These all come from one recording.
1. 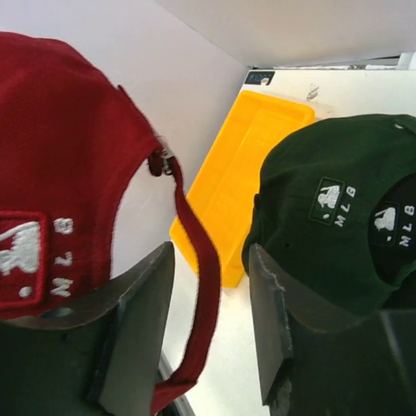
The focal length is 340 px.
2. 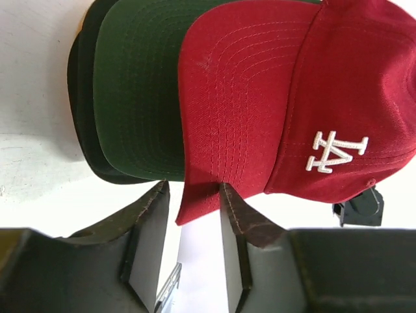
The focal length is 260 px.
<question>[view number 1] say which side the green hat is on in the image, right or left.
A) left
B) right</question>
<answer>B</answer>
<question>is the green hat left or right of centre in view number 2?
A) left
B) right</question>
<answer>A</answer>
